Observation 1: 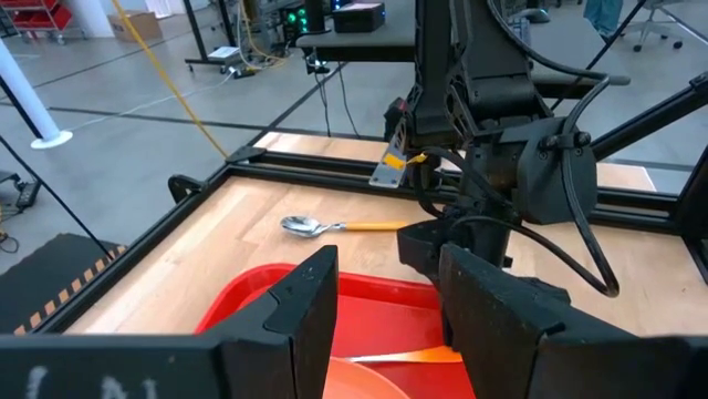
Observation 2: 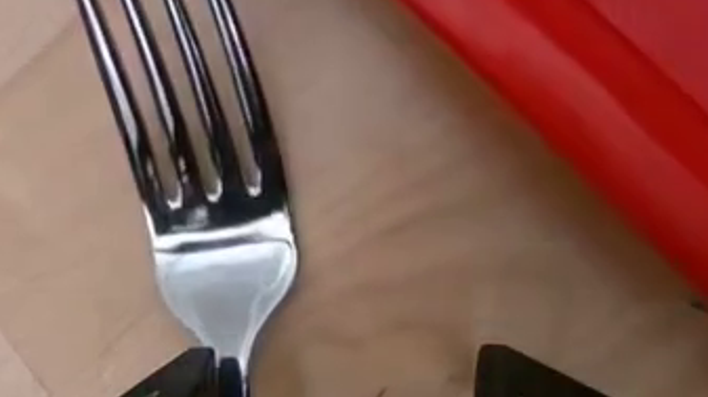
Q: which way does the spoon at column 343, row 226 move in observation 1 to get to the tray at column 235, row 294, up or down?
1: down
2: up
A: 1
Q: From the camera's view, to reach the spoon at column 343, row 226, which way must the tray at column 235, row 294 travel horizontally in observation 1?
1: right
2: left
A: 1
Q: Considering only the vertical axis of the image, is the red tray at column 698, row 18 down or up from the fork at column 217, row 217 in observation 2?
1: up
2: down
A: 1
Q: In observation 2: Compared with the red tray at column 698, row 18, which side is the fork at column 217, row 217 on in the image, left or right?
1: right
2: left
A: 2
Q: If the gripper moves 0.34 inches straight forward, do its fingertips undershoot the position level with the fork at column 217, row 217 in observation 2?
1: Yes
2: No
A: 1
